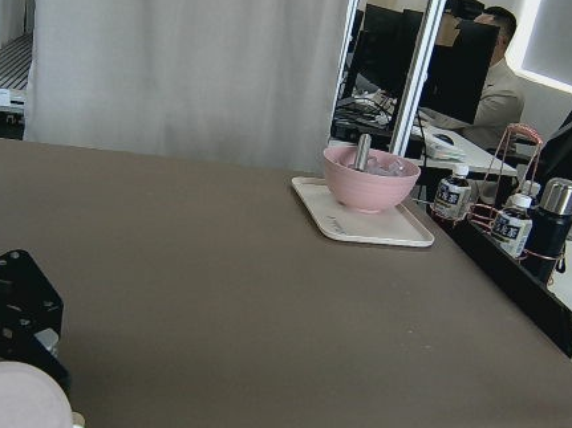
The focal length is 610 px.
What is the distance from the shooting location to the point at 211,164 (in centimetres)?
137.8

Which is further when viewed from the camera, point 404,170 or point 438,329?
point 404,170

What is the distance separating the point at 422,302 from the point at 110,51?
1337mm

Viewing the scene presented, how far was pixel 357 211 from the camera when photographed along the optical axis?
4.056ft

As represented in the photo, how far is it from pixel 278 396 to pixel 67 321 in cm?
26.8

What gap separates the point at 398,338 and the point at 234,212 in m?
0.43

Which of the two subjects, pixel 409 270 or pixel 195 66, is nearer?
pixel 409 270

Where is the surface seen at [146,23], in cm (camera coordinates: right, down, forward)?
(-42.1, -57.8, 184.1)

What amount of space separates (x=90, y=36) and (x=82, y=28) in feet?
0.10

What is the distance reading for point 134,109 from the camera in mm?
1929

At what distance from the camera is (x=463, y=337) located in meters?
0.86

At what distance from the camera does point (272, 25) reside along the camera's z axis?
1900 millimetres

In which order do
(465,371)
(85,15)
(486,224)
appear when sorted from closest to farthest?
(465,371)
(486,224)
(85,15)

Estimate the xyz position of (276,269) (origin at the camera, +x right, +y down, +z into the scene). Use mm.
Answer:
(-15, 86, 949)

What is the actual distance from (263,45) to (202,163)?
0.69 metres

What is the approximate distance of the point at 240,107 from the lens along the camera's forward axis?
1.98 metres

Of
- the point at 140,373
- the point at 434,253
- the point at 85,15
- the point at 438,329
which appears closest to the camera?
the point at 140,373

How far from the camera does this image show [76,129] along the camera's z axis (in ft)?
6.30

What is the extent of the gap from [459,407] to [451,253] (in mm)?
462

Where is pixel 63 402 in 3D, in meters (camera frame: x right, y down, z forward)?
(-0.108, 0.092, 0.290)

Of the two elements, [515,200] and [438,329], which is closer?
[438,329]

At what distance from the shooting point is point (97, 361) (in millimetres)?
660

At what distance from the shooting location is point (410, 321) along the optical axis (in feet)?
2.88
